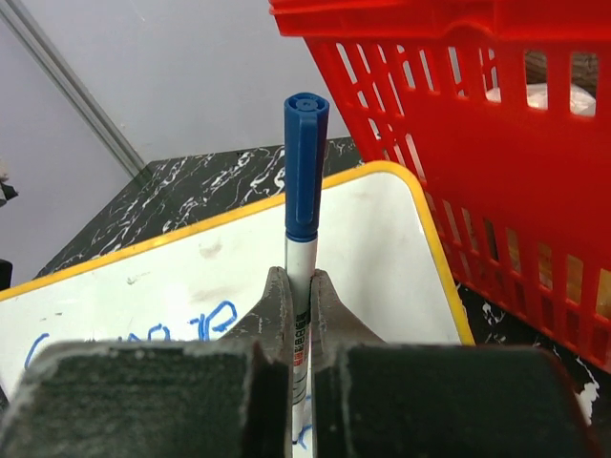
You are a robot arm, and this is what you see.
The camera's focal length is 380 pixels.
At what distance from the camera does the spot at (365, 276) appear in cm? Reply in plain English.
18.5 centimeters, roughly.
Say the depth of the spot at (194, 435). (Unit: cm) Reply in plain English.
Estimated at 3.4 centimeters.
Any idea how far the spot at (365, 276) is from the spot at (183, 288) in cm? Reply in plain English.
That's roughly 9.9 centimeters.
From the camera, how far is the spot at (267, 78) in cm? Reply in plain English.
54.5 centimeters, roughly.
Say whether the spot at (393, 431) sits closer to the lens than the spot at (452, 337) does. Write 1 for yes and 0 for no.
1
How much is the distance from the spot at (194, 435) to the spot at (452, 337) in cm? Reply in plain English.
Best guess: 16.5 centimeters.
How far is the spot at (493, 50) away from the spot at (393, 431) in cm? Reply in plain English.
roughly 13.9 centimeters
Does the camera see the spot at (493, 50) from a shorter distance than the spot at (183, 288)? Write 1 for yes and 0 for no.
1
